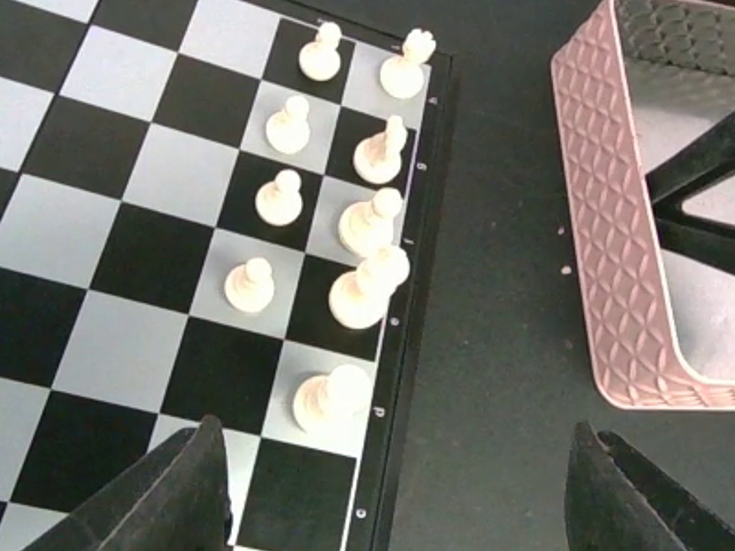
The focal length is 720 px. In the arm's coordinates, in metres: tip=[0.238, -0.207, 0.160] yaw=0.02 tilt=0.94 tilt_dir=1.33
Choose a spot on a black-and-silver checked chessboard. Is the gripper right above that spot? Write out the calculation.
Black-and-silver checked chessboard: pixel (39, 96)
Spot straight below the gripper: (248, 519)
Gap right in the image ≈ -0.083 m
Gap up in the image ≈ 0.129 m
Image right, in the arm's axes = (cos(yaw), sin(yaw)) = (cos(0.02), sin(0.02)) = (1.000, 0.020)
Image up, in the arm's axes = (-sin(yaw), cos(yaw)) = (-0.020, 1.000)
Move = gap right * image right + gap up * image up = -0.083 * (1.000, 0.020) + 0.129 * (-0.020, 1.000) = (-0.086, 0.127) m
Goal = tip + move = (0.238, -0.207) + (-0.086, 0.127) = (0.152, -0.080) m
Length of the move = sqrt((-0.086)^2 + 0.127^2) = 0.153 m
Lined up (within 0.02 m)? 0.153 >= 0.02, so no
